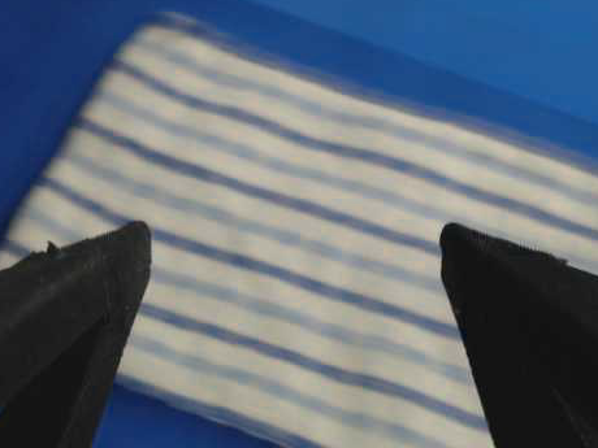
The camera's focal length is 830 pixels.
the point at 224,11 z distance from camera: 330 millimeters
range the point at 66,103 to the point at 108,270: 181 millimeters
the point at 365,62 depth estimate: 325 millimeters
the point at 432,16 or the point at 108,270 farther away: the point at 432,16
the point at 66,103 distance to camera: 306 millimeters
